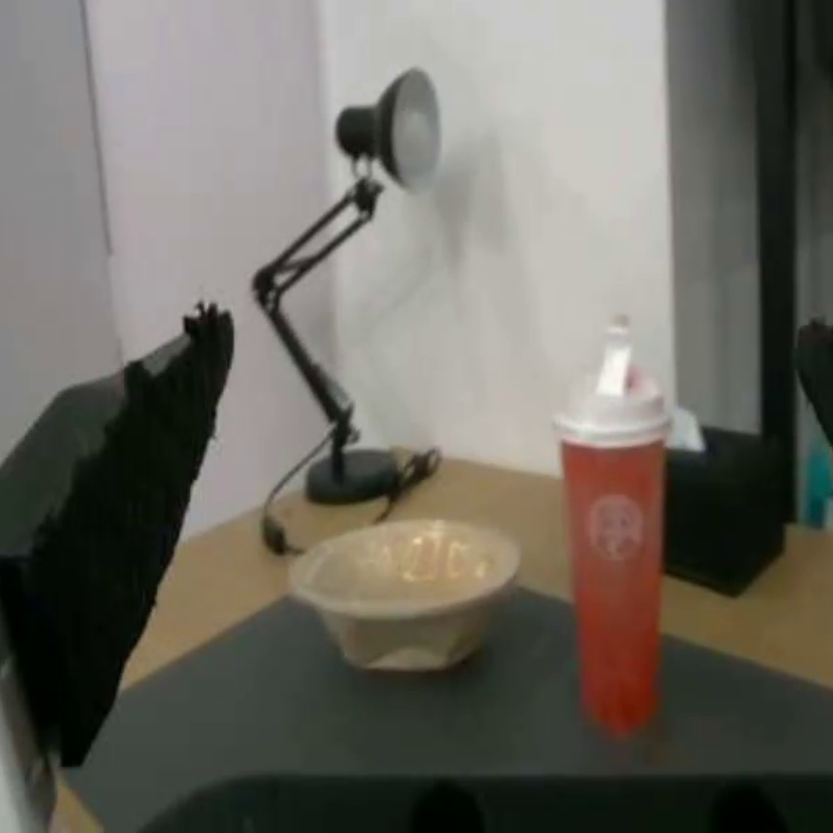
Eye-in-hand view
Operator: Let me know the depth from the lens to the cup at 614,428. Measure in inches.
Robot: 18.3 in.
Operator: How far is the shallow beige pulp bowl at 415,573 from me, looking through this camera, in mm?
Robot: 653 mm.
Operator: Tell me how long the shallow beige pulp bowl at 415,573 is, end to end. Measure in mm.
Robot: 179 mm.
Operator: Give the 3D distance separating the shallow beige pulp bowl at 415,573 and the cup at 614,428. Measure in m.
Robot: 0.272 m.
